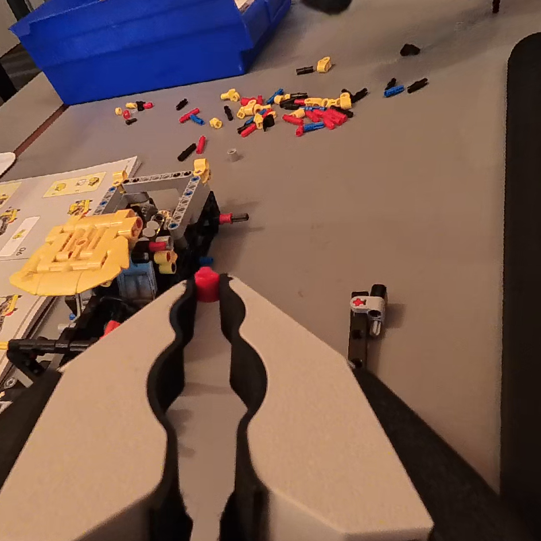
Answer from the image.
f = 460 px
Question: The point at (116, 147) to the point at (97, 46), how far (mm)? Tell me briefly.
Answer: Just about 146 millimetres.

Question: More than 800 millimetres between the camera and the point at (97, 46)? Write 1 for yes and 0 for no.
Answer: 0

Question: What is the distance between the camera and the point at (407, 354) (mm)? Answer in a sentence.
Answer: The point at (407, 354) sits about 222 millimetres away.

Question: If I'm looking through this camera, how far away is the point at (364, 360) (mm)? Answer in a sentence.
Answer: I'd say 214 millimetres.

Question: The point at (116, 147): less than 260 millimetres from camera? Write 1 for yes and 0 for no.
Answer: 0

Question: Could you estimate how far the point at (424, 469) is from the camera (mm)? Tell me briefly.
Answer: Roughly 74 millimetres.

